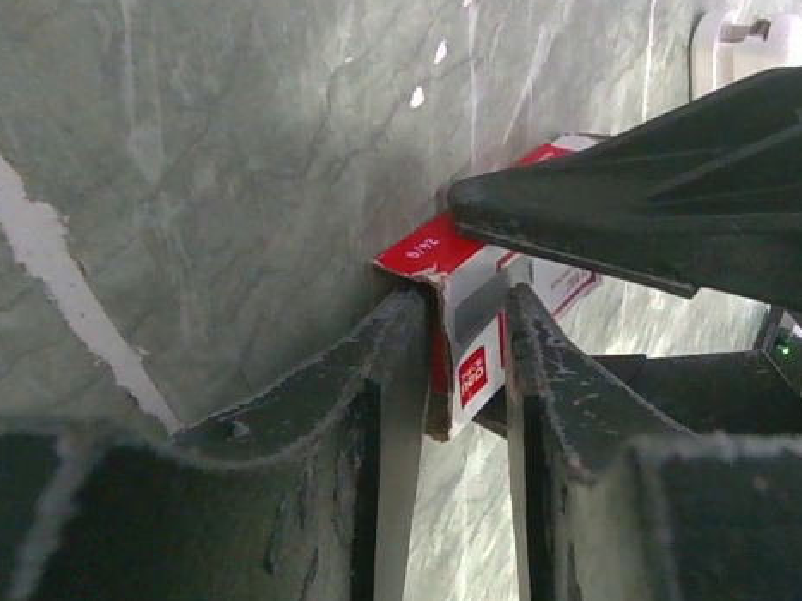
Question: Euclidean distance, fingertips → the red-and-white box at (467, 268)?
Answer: roughly 0.7cm

